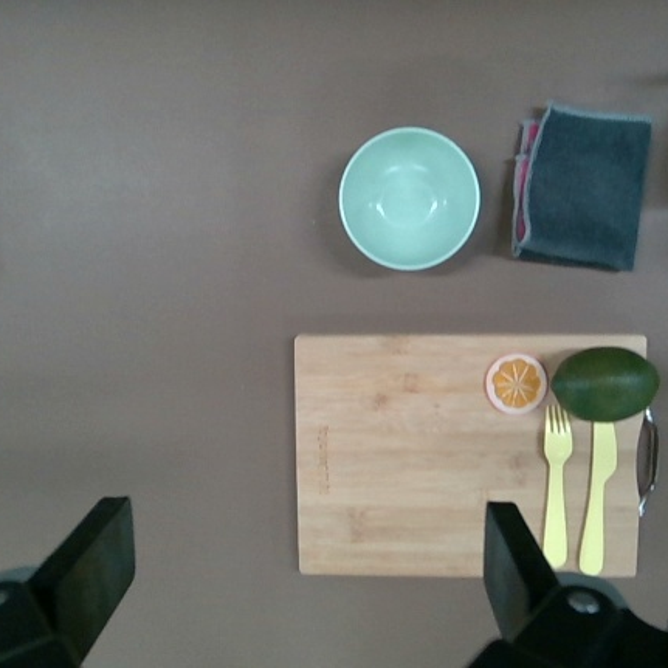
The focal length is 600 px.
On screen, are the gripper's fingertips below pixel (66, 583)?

no

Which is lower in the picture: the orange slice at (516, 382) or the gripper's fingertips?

the gripper's fingertips

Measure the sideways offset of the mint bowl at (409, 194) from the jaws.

right 66 millimetres

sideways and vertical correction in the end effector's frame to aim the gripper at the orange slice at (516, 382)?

right 166 millimetres, down 63 millimetres

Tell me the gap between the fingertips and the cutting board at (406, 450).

422 millimetres

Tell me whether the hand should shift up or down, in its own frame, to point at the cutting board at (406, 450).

down

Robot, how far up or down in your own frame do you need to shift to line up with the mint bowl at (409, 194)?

up 109 millimetres

